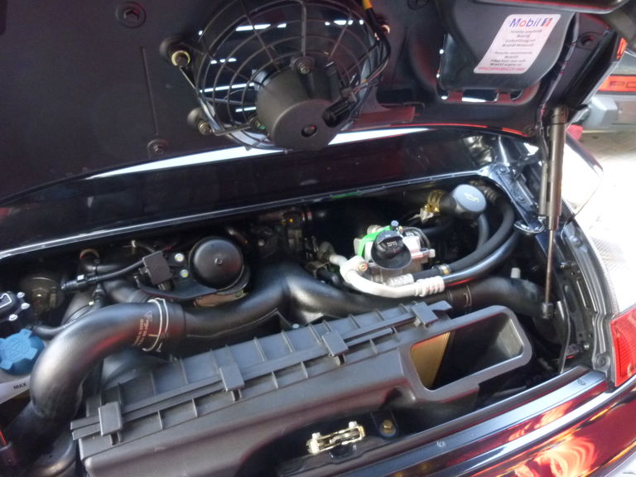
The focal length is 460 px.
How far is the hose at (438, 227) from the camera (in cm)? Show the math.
Endpoints: (424, 233), (453, 219)
True span ≈ 7.5 cm
Span in pixels = √((453 - 424)² + (233 - 219)²) = 32 px
Distance = focal length · true span / span in pixels = 460 · 7.5 / 32 = 107.8 cm
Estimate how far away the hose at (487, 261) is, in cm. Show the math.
Endpoints: (445, 282), (520, 236)
True span ≈ 18.7 cm
Span in pixels = √((520 - 445)² + (282 - 236)²) = 88 px
Distance = focal length · true span / span in pixels = 460 · 18.7 / 88 = 97.8 cm
